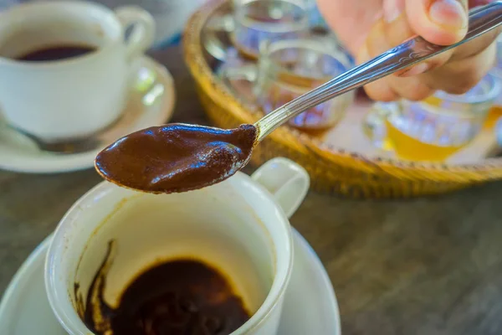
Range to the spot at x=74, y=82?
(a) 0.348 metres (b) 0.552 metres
a
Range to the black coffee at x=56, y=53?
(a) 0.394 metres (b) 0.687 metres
a
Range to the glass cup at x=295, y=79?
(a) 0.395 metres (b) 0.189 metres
a
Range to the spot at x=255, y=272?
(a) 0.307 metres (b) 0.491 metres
a
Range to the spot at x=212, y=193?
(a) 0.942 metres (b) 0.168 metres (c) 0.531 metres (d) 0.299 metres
d
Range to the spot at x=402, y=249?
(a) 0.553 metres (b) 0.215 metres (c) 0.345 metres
c
